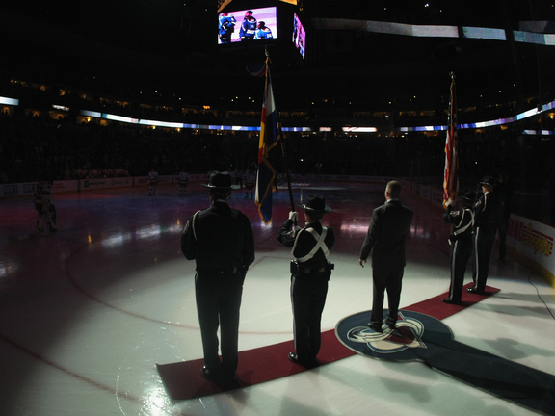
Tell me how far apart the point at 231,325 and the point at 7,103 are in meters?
36.3

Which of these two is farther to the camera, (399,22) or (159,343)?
(399,22)

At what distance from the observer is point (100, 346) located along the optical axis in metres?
4.34

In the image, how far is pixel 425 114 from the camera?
50.2 m

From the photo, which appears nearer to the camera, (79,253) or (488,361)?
(488,361)

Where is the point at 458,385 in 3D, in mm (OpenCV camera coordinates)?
(1729, 1703, 3626)

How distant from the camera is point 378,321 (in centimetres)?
476

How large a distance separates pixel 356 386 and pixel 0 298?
221 inches

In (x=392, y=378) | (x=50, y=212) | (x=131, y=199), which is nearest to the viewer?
(x=392, y=378)

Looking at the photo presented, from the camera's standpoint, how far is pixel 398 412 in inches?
126

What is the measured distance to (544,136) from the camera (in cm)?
754

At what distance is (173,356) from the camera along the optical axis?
4.11 meters

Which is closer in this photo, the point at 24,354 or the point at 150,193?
the point at 24,354

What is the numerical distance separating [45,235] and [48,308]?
19.6 feet

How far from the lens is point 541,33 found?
5.98 m

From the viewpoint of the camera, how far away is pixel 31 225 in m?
11.8

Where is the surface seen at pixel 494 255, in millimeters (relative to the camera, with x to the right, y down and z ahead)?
(5245, 1152, 9166)

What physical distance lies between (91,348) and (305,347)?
2.49 meters

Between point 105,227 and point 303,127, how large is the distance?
4281cm

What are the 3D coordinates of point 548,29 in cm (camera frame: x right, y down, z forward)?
(408, -269, 573)

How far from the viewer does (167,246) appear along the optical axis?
9.50 meters

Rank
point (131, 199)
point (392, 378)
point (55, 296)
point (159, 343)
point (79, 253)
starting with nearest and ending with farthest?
1. point (392, 378)
2. point (159, 343)
3. point (55, 296)
4. point (79, 253)
5. point (131, 199)

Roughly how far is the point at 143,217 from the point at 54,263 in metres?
6.22
